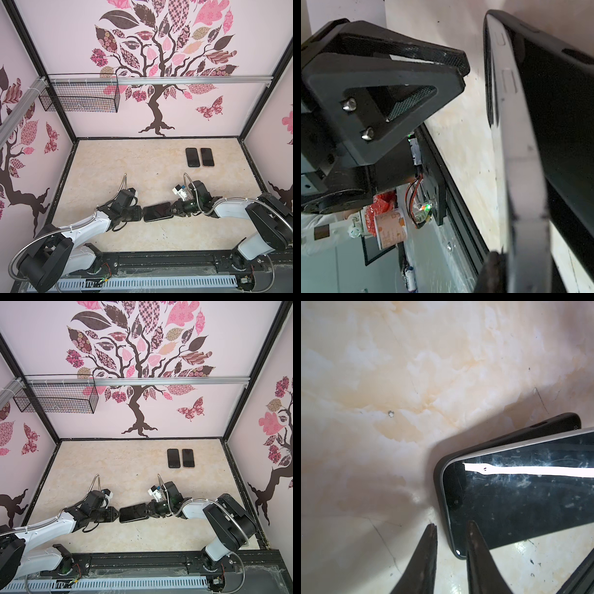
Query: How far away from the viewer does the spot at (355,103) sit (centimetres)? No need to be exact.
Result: 19 centimetres.
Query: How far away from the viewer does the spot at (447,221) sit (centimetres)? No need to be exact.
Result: 40 centimetres.
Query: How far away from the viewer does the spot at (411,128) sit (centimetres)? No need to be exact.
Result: 20 centimetres.
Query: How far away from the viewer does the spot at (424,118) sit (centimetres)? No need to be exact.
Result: 20 centimetres.
